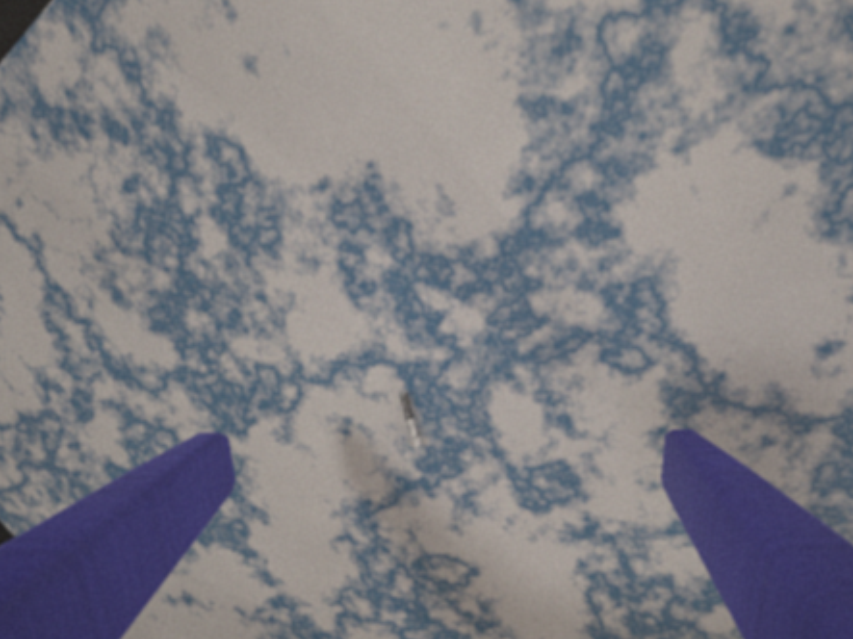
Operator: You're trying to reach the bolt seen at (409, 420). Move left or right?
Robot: Going by the photo, left.
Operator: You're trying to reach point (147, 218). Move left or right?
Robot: Going by the photo, left.
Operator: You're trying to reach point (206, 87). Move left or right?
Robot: Going by the photo, left.
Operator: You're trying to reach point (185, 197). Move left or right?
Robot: Going by the photo, left.
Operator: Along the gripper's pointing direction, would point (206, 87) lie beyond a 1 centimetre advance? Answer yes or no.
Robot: Yes.
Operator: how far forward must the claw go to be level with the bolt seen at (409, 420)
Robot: Approximately 0.029 metres.
